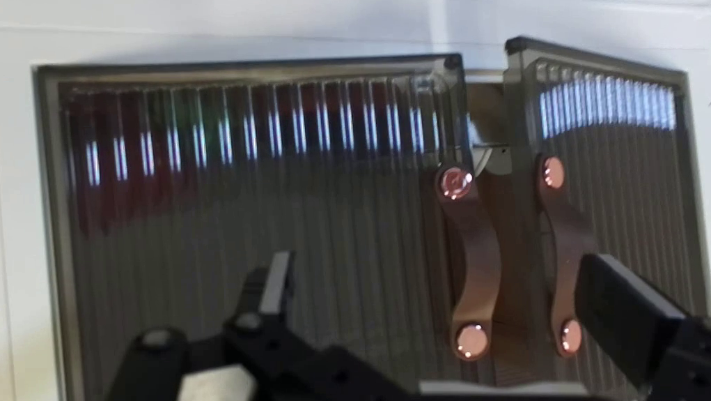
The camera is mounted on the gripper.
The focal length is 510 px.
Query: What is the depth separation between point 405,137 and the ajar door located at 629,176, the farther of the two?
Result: around 5.7 centimeters
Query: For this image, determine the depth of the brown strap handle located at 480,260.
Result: around 25.2 centimeters
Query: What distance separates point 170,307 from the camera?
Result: around 23.5 centimeters
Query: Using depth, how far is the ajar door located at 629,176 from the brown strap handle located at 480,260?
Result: around 14.0 centimeters
